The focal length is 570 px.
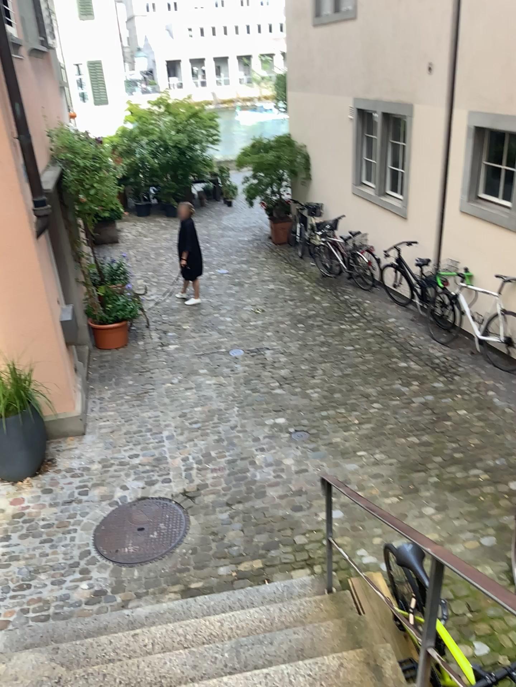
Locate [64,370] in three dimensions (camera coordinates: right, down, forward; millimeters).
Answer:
(-1609, 288, 4781)

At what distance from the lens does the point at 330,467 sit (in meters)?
4.72

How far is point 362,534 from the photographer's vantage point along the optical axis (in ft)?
13.6

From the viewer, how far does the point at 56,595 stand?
3756 millimetres

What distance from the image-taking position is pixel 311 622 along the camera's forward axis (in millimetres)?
3160

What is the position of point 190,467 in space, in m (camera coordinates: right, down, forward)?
(-0.57, 1.13, 4.93)

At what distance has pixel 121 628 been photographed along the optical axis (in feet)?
11.3

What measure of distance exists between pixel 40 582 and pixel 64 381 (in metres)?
1.59

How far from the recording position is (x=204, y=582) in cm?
387

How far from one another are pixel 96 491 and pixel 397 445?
102 inches

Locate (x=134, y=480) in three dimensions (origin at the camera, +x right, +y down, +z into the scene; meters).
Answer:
(-1.04, 1.23, 4.86)

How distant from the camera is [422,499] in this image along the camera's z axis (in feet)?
14.2

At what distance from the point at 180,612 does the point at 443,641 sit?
6.84ft

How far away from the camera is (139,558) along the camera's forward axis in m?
4.12

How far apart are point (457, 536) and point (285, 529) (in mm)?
1229

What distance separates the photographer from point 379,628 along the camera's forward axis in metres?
3.09
